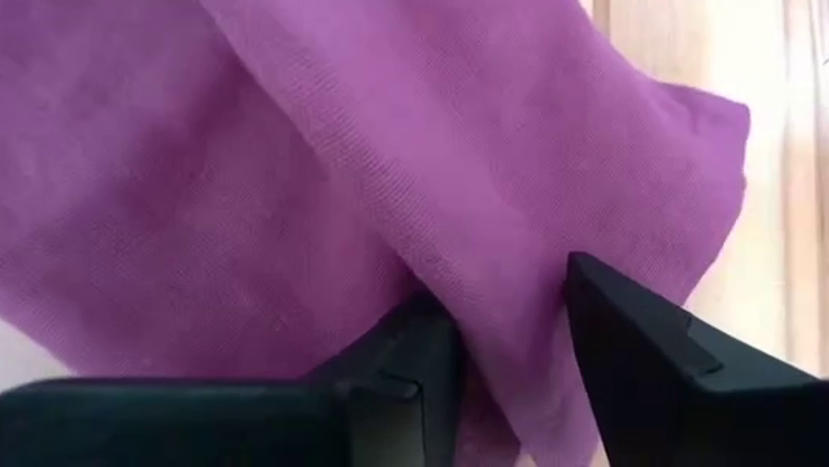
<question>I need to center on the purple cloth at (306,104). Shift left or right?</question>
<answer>Pretty sure it's left.</answer>
